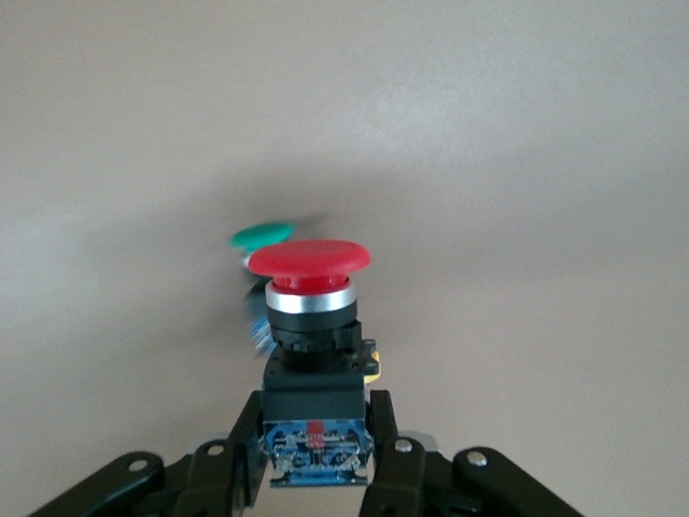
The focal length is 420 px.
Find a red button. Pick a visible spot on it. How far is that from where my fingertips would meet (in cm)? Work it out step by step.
Where the fingertips would meet: at (319, 412), depth ~ 16.4 cm
Red button: at (303, 266), depth ~ 12.7 cm
Forward = object depth - fingertip depth = 12.7 - 16.4 = -3.7 cm
Right of the fingertips ~ -0.3 cm
Down from the fingertips ~ -5.8 cm
Distance = sqrt(forward**2 + right**2 + down**2) = sqrt((-3.7)**2 + (-0.3)**2 + (-5.8)**2) = 6.9 cm
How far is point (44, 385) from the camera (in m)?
0.303
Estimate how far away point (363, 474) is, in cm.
13.6
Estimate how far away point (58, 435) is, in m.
0.312
